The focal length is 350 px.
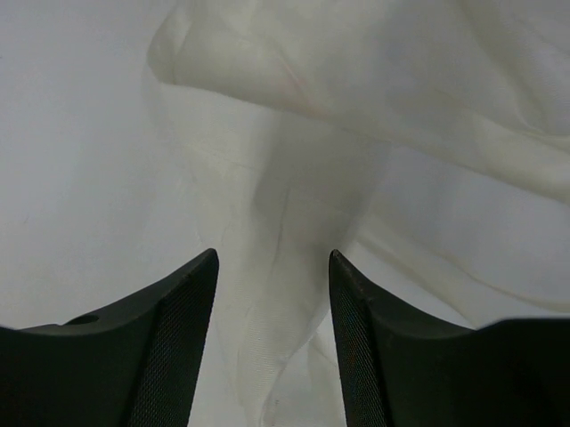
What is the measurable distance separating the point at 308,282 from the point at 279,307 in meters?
0.027

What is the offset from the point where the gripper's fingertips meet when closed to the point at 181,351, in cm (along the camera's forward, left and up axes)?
(-4.7, 2.4, -2.3)

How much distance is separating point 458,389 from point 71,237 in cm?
28.5

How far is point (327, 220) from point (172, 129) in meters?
0.119

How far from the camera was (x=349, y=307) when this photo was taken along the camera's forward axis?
0.104m

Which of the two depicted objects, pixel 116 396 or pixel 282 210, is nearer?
pixel 116 396

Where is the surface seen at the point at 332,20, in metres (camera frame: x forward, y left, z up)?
(0.203, -0.028, 0.115)

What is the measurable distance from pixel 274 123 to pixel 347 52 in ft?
0.196

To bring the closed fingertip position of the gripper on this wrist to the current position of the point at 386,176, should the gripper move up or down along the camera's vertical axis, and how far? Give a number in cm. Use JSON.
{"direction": "up", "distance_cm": 4.1}

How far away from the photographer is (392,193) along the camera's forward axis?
21.7 centimetres

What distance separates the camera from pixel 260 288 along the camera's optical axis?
23.1 cm

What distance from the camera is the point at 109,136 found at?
0.795 feet

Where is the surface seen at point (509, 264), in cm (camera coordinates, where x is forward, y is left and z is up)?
(21.4, -13.9, -3.0)

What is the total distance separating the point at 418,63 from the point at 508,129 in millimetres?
64

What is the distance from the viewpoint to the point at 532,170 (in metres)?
0.201

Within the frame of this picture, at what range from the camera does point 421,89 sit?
0.202 meters

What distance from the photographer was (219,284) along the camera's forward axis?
239 millimetres

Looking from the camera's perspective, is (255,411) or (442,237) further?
(255,411)

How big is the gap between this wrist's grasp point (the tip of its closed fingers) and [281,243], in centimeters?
7.0

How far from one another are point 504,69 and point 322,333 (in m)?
0.194

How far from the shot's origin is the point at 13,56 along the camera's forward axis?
24.3cm

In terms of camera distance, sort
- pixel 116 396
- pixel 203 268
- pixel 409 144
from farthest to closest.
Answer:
pixel 409 144 > pixel 203 268 > pixel 116 396

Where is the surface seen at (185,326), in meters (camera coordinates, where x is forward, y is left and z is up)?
(0.107, 0.030, -0.034)

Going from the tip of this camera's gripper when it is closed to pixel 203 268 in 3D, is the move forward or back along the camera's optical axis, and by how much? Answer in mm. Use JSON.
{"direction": "back", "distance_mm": 22}

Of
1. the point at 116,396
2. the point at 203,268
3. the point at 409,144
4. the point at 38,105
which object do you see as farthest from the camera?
the point at 38,105

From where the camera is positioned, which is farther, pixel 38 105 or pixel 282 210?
pixel 38 105

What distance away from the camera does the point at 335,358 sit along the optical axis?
0.244m
